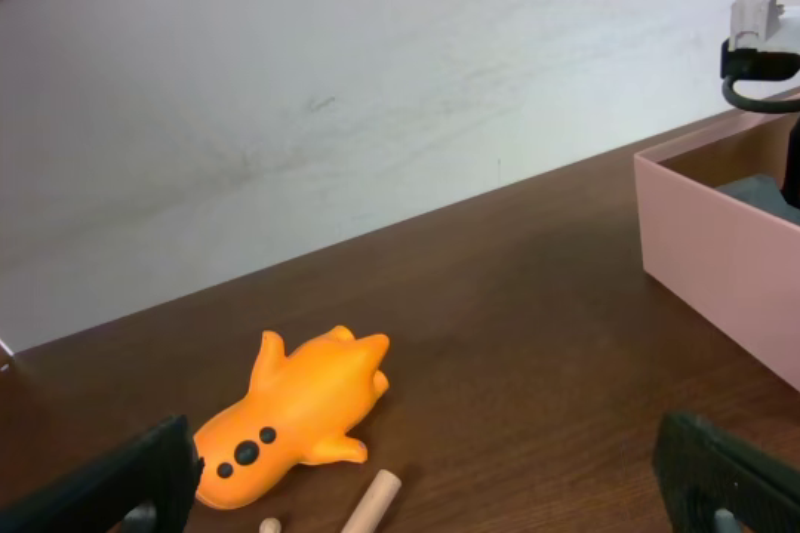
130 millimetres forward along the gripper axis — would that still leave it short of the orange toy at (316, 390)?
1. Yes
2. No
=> 1
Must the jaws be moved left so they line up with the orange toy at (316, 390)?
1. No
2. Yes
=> 2
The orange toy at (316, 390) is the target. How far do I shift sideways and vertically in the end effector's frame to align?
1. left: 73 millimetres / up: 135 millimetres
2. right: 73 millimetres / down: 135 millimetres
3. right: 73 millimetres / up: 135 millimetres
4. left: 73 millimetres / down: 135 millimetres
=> 4
